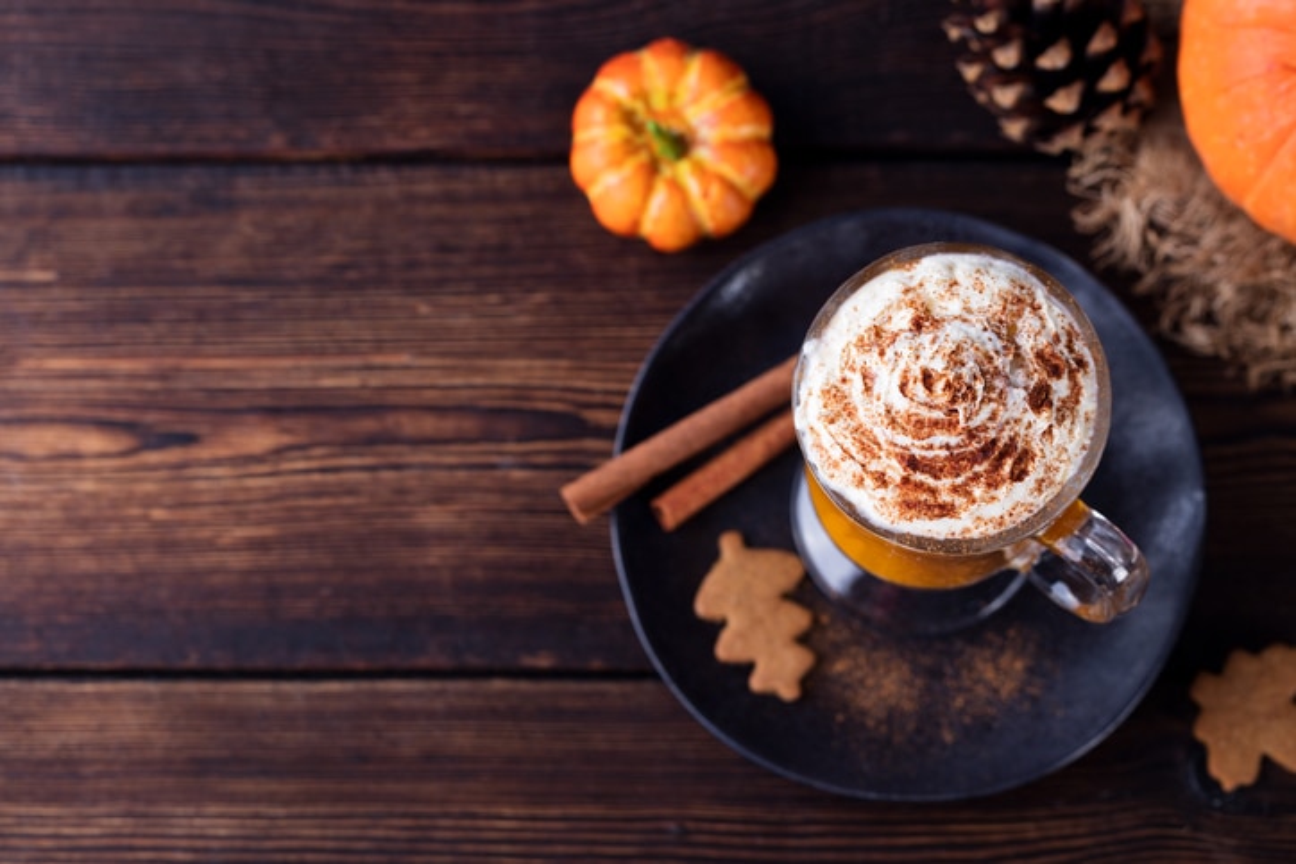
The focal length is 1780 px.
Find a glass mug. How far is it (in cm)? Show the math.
Position in the image: (954, 444)
Endpoints: (912, 247), (990, 612)
Size in pixels = √((990 − 912)² + (612 − 247)²) = 373 px
Physical size ≈ 9.4 cm
Distance = focal length × physical size / size in pixels = 1780 × 9.4 / 373 = 44.9 cm
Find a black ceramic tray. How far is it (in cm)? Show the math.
Position in the image: (860, 671)
Endpoints: (666, 333), (1101, 736)
Size in pixels = √((1101 − 666)² + (736 − 333)²) = 593 px
Physical size ≈ 17.0 cm
Distance = focal length × physical size / size in pixels = 1780 × 17.0 / 593 = 51.0 cm
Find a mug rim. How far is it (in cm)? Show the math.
Position in the image: (1064, 491)
Endpoints: (895, 251), (1035, 533)
Size in pixels = √((1035 − 895)² + (533 − 251)²) = 315 px
Physical size ≈ 7.9 cm
Distance = focal length × physical size / size in pixels = 1780 × 7.9 / 315 = 44.6 cm
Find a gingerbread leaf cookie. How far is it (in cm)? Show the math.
Position in the image: (758, 614)
Endpoints: (727, 532), (788, 700)
Size in pixels = √((788 − 727)² + (700 − 532)²) = 179 px
Physical size ≈ 5.2 cm
Distance = focal length × physical size / size in pixels = 1780 × 5.2 / 179 = 51.7 cm
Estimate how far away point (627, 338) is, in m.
0.542
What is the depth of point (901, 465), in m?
0.446
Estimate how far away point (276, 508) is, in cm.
54.4
